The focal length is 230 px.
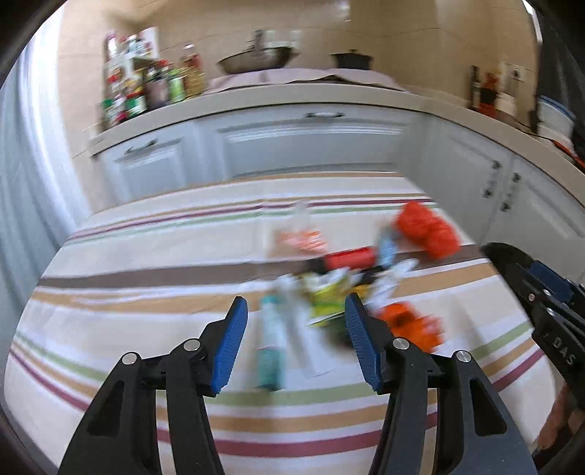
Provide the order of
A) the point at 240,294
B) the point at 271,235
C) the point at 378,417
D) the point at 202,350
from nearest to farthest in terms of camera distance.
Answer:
the point at 202,350 → the point at 378,417 → the point at 240,294 → the point at 271,235

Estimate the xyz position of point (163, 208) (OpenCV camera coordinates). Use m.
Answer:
(-0.242, -0.068, 0.356)

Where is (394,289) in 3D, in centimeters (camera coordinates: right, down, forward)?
(9.9, 4.4, 20.6)

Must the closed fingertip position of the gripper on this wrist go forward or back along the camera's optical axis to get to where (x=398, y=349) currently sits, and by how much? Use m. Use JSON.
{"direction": "back", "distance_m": 0.060}

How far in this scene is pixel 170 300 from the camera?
0.204 meters

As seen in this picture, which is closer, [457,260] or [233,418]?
[233,418]

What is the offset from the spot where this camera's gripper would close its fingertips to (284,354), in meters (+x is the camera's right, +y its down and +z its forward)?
(-0.009, 0.052, 0.032)

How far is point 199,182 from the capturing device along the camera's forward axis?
687 millimetres

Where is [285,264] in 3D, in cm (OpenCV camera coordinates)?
(-1.1, 2.0, 24.1)

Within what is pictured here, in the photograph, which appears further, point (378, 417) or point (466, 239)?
point (466, 239)

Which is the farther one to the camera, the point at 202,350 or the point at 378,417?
the point at 378,417

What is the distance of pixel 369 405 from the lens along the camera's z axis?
12.6 cm

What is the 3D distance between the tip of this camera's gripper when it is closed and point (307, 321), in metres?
0.055

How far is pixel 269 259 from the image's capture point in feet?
0.813

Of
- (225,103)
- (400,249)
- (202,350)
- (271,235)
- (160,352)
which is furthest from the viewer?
(225,103)

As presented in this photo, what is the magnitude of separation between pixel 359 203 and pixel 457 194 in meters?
0.538

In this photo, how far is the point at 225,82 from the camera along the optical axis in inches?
23.97

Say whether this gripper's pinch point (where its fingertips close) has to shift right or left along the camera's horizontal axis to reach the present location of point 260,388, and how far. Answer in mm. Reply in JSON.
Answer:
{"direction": "left", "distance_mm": 26}

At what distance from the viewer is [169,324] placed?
182 mm

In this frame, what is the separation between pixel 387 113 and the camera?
0.626 m

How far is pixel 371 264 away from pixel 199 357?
0.183 m

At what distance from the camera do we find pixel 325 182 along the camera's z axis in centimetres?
39.5

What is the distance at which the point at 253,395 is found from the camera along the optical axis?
137 millimetres

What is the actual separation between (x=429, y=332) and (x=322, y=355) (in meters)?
0.087

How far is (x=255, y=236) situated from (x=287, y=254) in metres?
0.054

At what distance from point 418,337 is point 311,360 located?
3.28 inches

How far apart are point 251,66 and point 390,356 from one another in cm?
91.2
